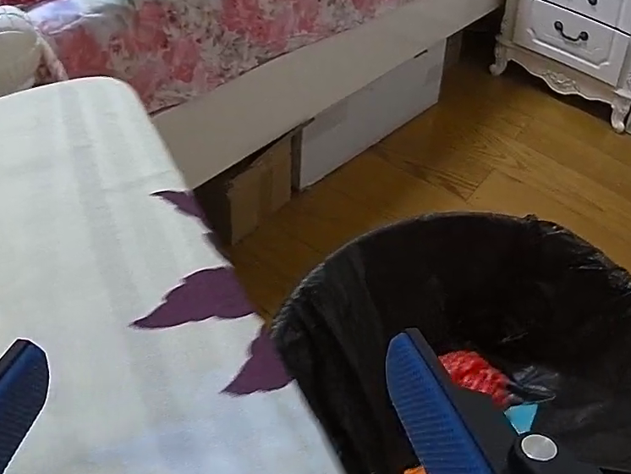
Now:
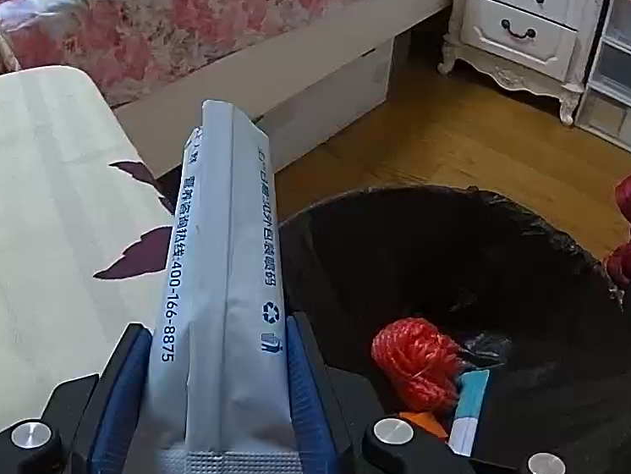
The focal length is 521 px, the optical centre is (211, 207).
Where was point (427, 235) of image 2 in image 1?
[482, 265]
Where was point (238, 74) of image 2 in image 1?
[287, 77]
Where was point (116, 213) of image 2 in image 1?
[157, 253]
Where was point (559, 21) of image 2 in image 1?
[612, 24]
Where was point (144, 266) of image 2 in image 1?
[186, 313]
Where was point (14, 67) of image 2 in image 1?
[57, 72]
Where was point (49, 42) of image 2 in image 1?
[94, 45]
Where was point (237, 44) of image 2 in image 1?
[288, 45]
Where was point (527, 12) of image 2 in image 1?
[579, 14]
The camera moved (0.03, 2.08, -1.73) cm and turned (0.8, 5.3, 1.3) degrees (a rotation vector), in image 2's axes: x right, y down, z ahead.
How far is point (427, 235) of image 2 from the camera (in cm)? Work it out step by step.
Match in image 1: (482, 265)
Lens distortion: too large to triangulate
Depth: about 35.9 cm
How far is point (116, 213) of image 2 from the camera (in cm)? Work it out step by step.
Match in image 1: (157, 253)
Lens distortion: small
Without the rotation = (157, 253) rotated by (-0.8, -5.3, -1.3) degrees = (109, 263)
Disparity in y = 263 - 213 = 50 px
Pixels from centre = 263 - 207 = 56 px
Depth = (focal length * move down - pixels from centre * move ahead) / disparity = (521 * 2.08 - 56 * (-1.73)) / 50 = (1083.68 - (-96.88)) / 50 = 1180.56 / 50 = 23.6 cm
